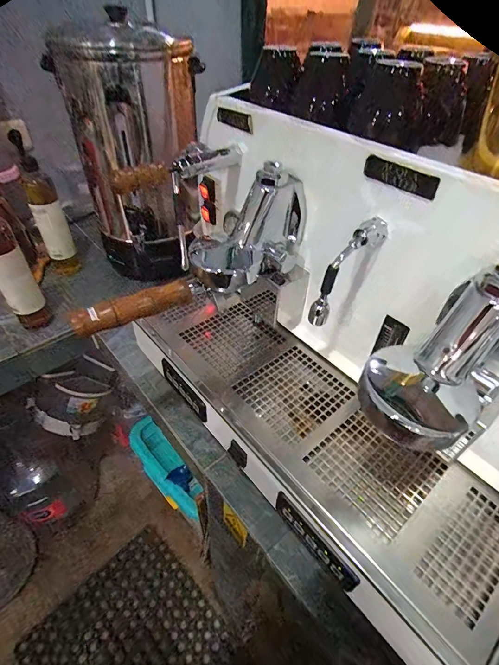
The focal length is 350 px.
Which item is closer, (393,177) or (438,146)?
(393,177)

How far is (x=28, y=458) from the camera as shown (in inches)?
44.68

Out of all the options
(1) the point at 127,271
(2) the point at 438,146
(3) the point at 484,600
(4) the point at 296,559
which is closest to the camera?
(3) the point at 484,600

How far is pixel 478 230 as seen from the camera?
0.991 ft

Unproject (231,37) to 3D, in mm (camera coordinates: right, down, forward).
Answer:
(-53, -856, 1019)

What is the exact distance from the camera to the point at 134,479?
1463mm

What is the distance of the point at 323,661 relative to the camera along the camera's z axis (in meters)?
0.41

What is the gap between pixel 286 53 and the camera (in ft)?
1.47

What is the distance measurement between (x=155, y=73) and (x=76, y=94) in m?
0.15

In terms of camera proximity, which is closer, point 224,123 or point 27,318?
point 224,123

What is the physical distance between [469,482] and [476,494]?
0.01m

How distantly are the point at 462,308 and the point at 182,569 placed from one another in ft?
4.49

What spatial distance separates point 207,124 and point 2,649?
1673 millimetres

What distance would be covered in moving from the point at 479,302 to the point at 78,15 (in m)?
0.98

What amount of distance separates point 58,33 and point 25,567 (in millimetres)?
1571

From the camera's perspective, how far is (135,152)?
0.75m

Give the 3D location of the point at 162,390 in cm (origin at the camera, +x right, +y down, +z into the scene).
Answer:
(-16.8, 11.1, 67.4)

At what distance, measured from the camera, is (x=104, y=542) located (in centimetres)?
141.0

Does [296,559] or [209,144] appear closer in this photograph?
[296,559]

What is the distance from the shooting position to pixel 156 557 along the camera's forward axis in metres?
1.29

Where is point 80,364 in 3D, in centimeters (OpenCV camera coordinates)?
(-57.6, 11.0, 119.6)

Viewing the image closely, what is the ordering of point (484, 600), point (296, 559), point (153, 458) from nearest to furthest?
point (484, 600), point (296, 559), point (153, 458)

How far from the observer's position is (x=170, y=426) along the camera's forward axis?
2.062ft
